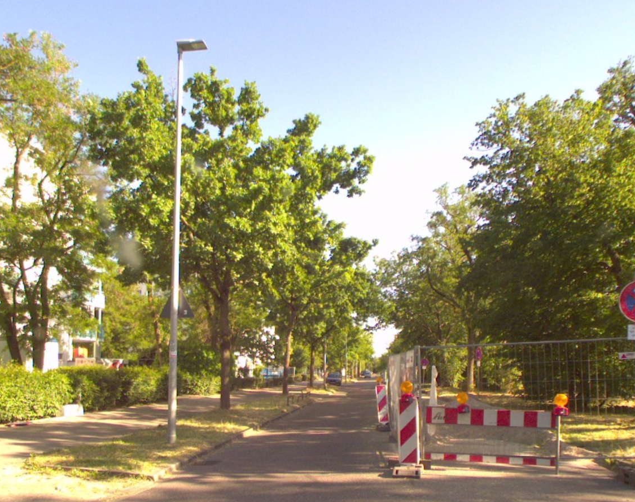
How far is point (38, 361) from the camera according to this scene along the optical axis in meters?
22.6

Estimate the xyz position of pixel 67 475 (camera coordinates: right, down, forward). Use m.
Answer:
(-3.97, 3.44, 7.89)

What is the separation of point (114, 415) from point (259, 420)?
16.9 ft

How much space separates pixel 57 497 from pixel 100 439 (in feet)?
17.6

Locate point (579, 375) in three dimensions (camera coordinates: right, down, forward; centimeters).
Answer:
(992, 472, 2109)

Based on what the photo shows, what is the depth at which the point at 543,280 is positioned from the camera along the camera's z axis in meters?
18.1

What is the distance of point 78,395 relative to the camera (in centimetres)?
1710

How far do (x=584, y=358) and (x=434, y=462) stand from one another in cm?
1396

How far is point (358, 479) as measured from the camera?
7652mm

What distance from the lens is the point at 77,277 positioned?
2355cm

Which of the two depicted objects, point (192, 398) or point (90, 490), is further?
point (192, 398)

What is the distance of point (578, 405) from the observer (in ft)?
73.6

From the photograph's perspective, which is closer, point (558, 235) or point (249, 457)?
point (249, 457)

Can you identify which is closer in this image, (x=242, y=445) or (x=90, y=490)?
(x=90, y=490)

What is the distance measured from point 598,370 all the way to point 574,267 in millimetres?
5392

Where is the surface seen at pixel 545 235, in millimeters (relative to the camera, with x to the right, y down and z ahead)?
(6356, -319, 16359)

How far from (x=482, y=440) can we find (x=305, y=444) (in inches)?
162

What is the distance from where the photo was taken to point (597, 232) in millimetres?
15132

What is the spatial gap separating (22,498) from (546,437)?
34.2ft

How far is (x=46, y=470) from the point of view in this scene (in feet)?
26.3

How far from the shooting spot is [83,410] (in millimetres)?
17107

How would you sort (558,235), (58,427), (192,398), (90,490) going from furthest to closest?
(192,398) → (558,235) → (58,427) → (90,490)

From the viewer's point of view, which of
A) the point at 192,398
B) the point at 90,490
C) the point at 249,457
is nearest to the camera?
the point at 90,490
